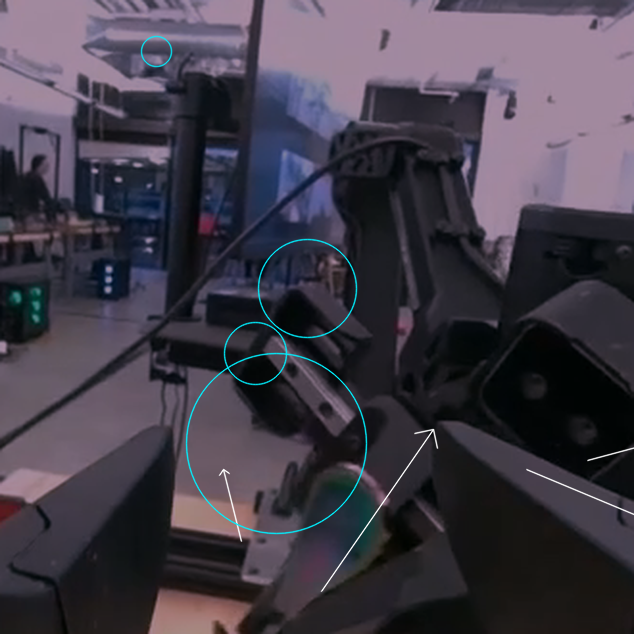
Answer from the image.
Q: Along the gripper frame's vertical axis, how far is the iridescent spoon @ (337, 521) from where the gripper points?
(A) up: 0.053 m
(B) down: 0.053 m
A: B
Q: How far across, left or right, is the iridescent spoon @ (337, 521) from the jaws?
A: right: 0.016 m
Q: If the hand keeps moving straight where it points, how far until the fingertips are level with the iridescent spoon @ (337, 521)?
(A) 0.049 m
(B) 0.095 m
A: A
